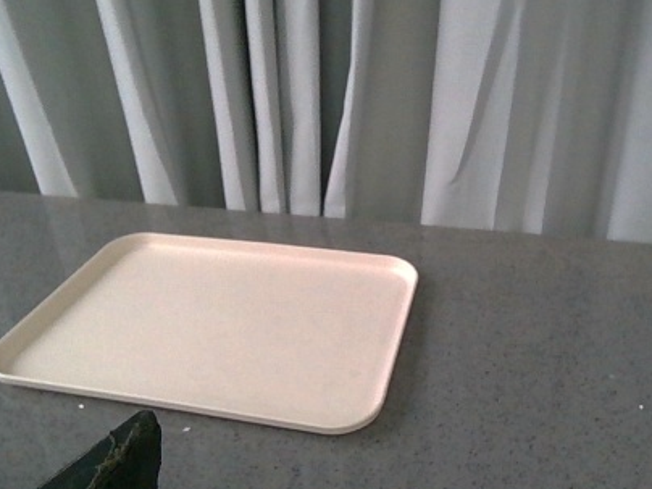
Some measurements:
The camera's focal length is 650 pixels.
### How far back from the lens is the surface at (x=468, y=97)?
The estimated depth of the surface at (x=468, y=97) from the camera is 57.7 centimeters.

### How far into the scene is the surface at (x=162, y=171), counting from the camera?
The photo places the surface at (x=162, y=171) at a depth of 73.7 centimeters.

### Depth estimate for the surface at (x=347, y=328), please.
Relative to the camera, the surface at (x=347, y=328) sits at a depth of 52.3 centimeters.

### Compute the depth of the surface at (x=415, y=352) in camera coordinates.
The surface at (x=415, y=352) lies at roughly 49.3 centimeters from the camera.

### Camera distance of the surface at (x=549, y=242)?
The surface at (x=549, y=242) has a depth from the camera of 64.1 centimeters.

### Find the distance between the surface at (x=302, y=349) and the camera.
From the viewpoint of this photo, the surface at (x=302, y=349) is 50.3 centimeters away.

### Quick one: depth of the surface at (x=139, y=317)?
Looking through the camera, the surface at (x=139, y=317) is about 55.3 centimeters away.

